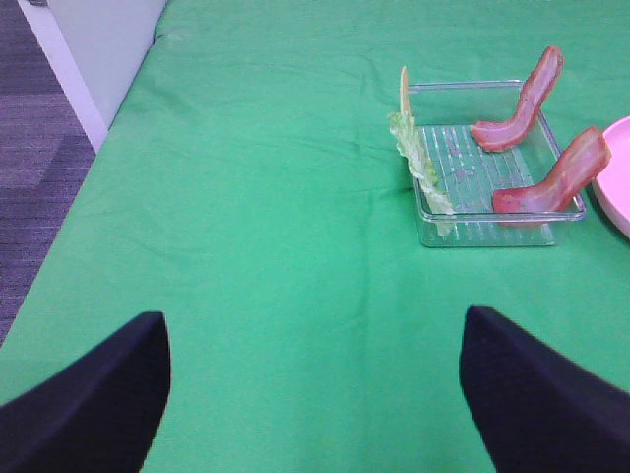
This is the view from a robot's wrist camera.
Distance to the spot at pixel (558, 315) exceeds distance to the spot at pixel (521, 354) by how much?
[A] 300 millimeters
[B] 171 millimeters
[A]
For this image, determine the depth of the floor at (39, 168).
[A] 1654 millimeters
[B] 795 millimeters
[A]
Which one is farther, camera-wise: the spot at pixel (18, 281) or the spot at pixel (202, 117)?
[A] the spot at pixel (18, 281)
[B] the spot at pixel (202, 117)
[A]
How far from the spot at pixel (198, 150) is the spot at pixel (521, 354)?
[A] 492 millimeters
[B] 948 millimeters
[A]
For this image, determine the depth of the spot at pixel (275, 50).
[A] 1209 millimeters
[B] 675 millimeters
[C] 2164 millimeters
[B]
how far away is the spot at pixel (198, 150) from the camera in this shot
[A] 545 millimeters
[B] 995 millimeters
[A]
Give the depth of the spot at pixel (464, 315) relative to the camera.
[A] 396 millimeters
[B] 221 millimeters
[A]
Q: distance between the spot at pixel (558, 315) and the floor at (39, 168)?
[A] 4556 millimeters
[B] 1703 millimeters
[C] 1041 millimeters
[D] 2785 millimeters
[B]
